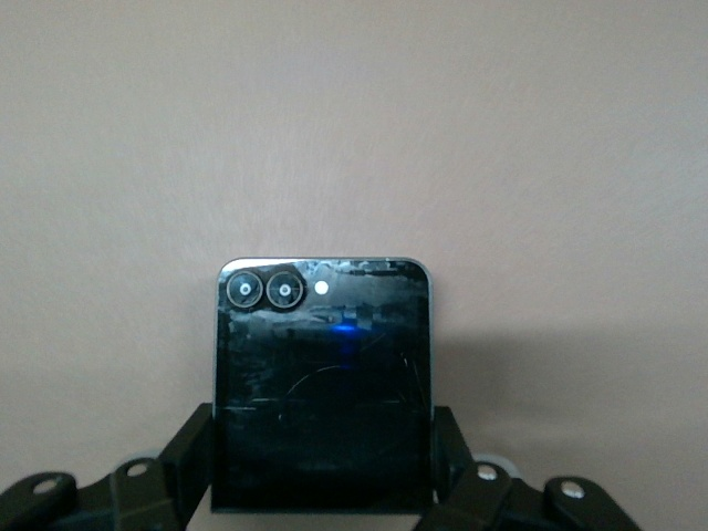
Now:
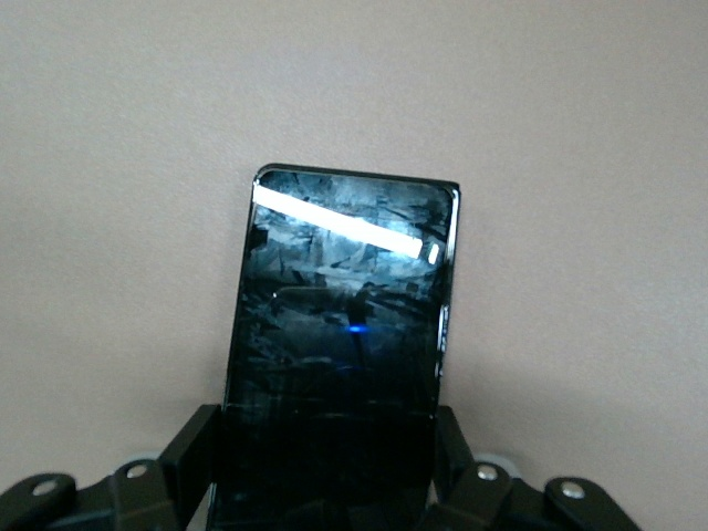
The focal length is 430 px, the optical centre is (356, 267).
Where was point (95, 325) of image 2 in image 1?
[75, 465]
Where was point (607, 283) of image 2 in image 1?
[485, 242]
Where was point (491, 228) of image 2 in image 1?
[369, 238]
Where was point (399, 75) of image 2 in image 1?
[239, 144]
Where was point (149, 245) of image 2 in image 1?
[92, 377]
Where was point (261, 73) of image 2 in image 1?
[124, 192]
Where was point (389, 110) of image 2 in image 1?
[243, 176]
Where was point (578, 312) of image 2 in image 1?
[471, 277]
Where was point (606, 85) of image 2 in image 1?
[414, 77]
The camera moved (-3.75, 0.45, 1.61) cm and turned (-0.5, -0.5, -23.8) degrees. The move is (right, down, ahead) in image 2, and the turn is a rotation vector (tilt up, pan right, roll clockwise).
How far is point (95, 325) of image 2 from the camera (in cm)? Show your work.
In image 1: (75, 465)
Lens distortion: small
Corrected for the turn = (75, 465) rotated by (0.5, 0.5, 23.8) degrees = (26, 331)
Parallax in x = 26 - 95 = -69 px
Pixels from centre = 26 - 356 = -330 px
Depth = (focal length * move right - pixels from centre * move ahead) / parallax = (430 * (-3.75) - (-330) * 1.61) / (-69) = (-1612.5 - (-531.3)) / (-69) = -1081.2 / (-69) = 15.7 cm
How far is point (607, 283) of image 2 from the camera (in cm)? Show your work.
In image 1: (485, 242)
Lens distortion: small
Corrected for the turn = (485, 242) rotated by (0.5, 0.5, 23.8) degrees = (489, 293)
Parallax in x = 489 - 607 = -118 px
Pixels from centre = 489 - 356 = 133 px
Depth = (focal length * move right - pixels from centre * move ahead) / parallax = (430 * (-3.75) - 133 * 1.61) / (-118) = (-1612.5 - 214.13) / (-118) = -1826.63 / (-118) = 15.5 cm
